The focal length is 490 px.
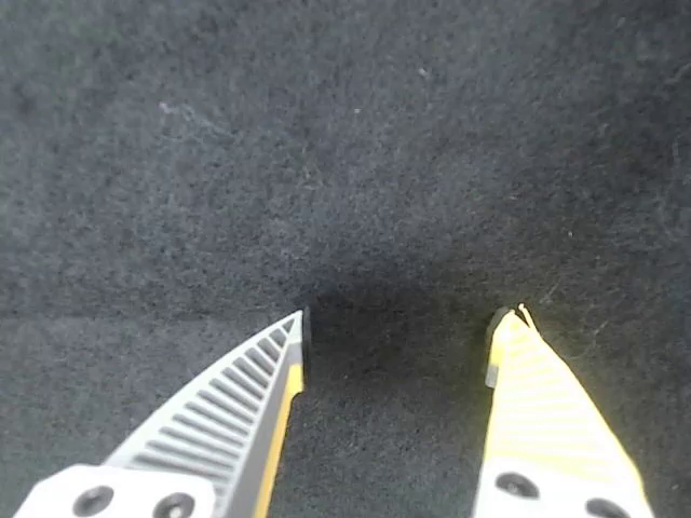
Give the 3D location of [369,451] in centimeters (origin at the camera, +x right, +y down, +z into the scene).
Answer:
(1.0, 5.6, 13.9)

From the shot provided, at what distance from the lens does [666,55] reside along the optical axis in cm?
9.8

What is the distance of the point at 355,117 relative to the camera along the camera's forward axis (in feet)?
0.343

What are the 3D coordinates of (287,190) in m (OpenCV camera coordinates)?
(-0.010, -0.014, 0.111)

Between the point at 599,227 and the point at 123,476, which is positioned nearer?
the point at 123,476

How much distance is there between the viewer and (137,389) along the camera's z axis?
135 mm

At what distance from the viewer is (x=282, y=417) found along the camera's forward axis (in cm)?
10.0

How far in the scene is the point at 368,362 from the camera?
0.128m

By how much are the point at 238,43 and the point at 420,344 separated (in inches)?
3.24

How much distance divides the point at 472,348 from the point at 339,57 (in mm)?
77

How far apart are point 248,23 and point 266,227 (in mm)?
43

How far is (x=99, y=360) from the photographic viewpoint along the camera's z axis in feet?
0.433

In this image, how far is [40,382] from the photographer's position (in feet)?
0.446

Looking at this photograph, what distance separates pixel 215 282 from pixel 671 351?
0.117 meters

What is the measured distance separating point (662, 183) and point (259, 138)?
8.9 cm

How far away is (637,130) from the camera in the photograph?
0.104m

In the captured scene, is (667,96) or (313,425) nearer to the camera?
(667,96)

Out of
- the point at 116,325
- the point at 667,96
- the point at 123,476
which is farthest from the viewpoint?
the point at 116,325

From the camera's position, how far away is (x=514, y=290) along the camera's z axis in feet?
0.394

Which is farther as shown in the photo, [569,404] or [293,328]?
[293,328]

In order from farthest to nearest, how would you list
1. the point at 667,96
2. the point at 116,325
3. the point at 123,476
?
the point at 116,325 → the point at 667,96 → the point at 123,476

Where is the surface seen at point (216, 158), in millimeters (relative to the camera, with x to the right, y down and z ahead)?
(-26, -21, 109)

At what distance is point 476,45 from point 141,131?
0.072 m
